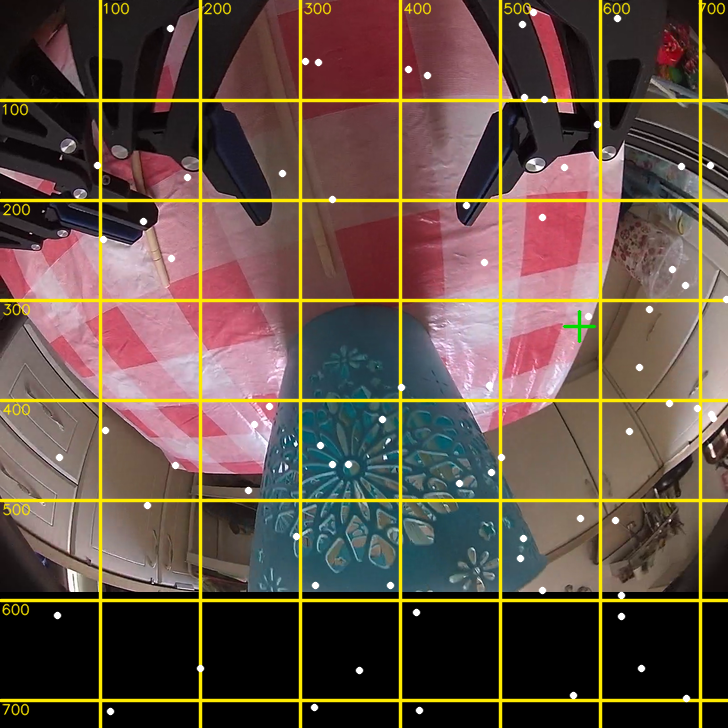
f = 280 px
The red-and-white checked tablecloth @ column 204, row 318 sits 158 millimeters from the camera.
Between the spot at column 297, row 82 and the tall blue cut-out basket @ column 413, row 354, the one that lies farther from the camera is the tall blue cut-out basket @ column 413, row 354.
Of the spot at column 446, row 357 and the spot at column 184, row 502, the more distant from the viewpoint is the spot at column 184, row 502.
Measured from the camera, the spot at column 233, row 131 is 71 millimeters away.
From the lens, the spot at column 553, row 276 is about 167 millimeters away.
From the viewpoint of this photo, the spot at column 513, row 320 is 188 millimeters away.
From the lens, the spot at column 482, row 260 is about 156 millimeters away.
